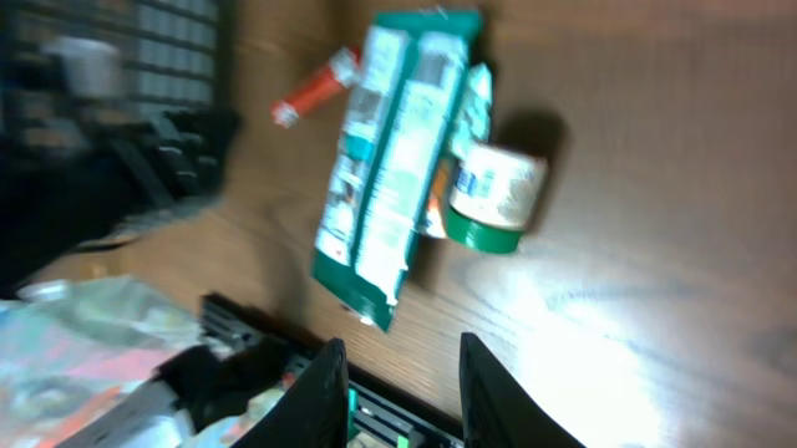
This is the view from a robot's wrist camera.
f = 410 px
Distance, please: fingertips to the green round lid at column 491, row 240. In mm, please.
around 234 mm

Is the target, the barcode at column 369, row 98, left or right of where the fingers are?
left

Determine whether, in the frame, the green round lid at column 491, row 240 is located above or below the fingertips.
above

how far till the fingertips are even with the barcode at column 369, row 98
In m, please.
around 0.345 m

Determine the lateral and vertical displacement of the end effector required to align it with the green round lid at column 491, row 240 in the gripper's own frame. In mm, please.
74 mm to the right, then 73 mm down

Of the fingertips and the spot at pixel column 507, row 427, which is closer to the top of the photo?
the fingertips

